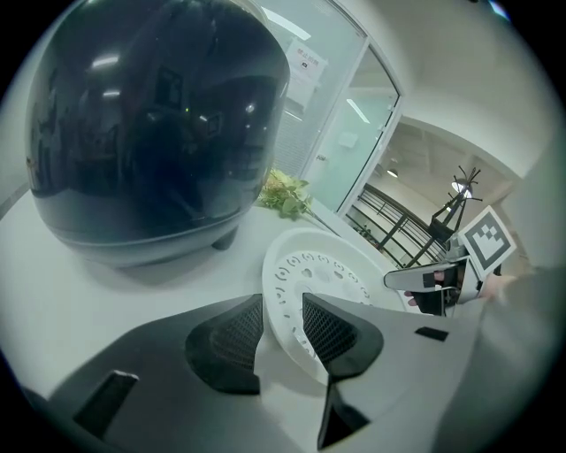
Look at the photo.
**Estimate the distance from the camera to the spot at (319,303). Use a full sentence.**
The spot at (319,303) is at a depth of 8.8cm.

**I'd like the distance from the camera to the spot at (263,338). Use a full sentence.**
The camera is separated from the spot at (263,338) by 10.5cm.

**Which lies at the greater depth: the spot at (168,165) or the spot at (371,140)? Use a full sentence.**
Looking at the spot at (168,165) and the spot at (371,140), the one further back is the spot at (371,140).

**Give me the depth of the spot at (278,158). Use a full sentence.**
From the lens, the spot at (278,158) is about 104.3cm away.

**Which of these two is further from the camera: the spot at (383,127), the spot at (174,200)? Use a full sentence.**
Between the spot at (383,127) and the spot at (174,200), the one lying at greater depth is the spot at (383,127).

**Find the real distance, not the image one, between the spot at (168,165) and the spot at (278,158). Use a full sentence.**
Measured in 3D, the distance from the spot at (168,165) to the spot at (278,158) is 112.8cm.

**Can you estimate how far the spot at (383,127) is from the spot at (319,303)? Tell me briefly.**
Straight-line distance, the spot at (319,303) to the spot at (383,127): 218.9cm.

